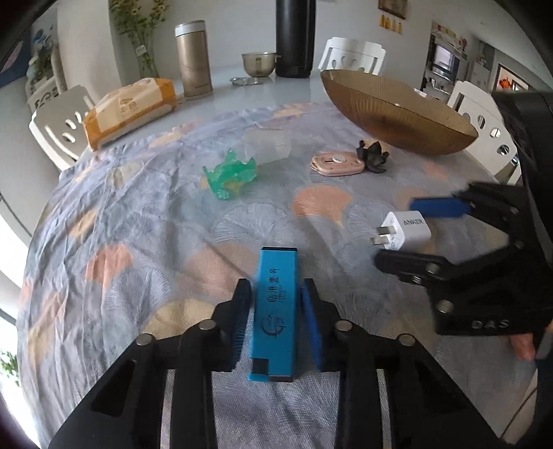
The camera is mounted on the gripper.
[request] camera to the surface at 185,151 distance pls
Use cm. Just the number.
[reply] 22.9
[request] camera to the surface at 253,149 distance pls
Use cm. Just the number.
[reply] 22.6
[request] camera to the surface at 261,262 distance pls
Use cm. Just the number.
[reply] 12.7
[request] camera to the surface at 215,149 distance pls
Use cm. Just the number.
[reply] 22.9
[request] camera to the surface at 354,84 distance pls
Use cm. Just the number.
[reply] 31.3
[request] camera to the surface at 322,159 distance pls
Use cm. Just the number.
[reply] 20.2
